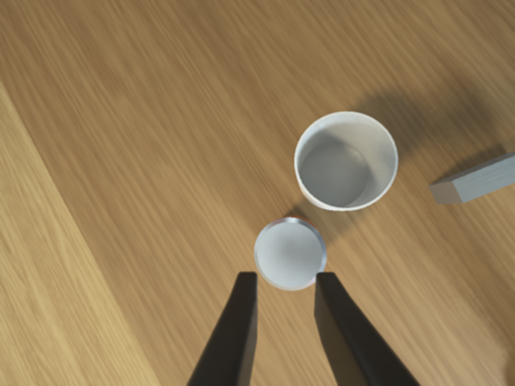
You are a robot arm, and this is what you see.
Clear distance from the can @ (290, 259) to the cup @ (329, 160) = 20 mm
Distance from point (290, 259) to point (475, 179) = 211 mm
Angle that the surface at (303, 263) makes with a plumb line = 90 degrees
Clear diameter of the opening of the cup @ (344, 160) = 86 mm
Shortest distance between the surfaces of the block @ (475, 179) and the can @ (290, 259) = 146 mm
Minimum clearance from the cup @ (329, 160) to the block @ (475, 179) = 71 mm
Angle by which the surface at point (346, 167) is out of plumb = 90 degrees
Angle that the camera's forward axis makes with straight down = 10 degrees
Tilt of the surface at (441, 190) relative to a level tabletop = 90 degrees
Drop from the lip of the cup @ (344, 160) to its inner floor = 110 mm
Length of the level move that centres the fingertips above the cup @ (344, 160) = 94 mm
